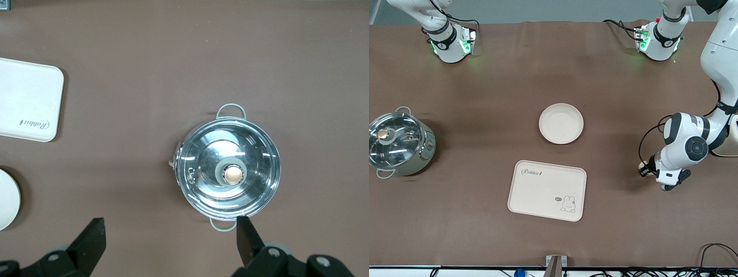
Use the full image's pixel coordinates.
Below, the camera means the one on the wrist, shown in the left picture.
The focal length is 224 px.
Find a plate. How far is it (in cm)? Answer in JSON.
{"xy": [7, 199], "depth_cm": 64.5}
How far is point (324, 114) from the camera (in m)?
0.641
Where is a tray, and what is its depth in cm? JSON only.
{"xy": [29, 101], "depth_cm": 64.2}
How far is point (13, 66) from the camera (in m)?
0.639
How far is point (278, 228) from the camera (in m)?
0.654
